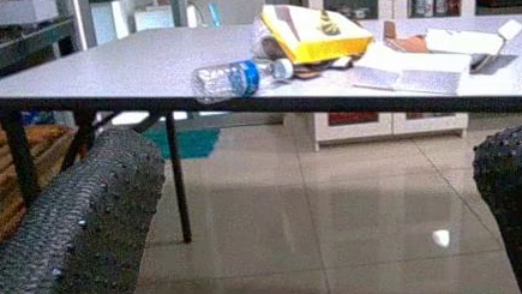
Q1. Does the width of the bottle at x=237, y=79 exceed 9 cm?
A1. no

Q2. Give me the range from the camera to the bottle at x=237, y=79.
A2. 63.1 cm from the camera.

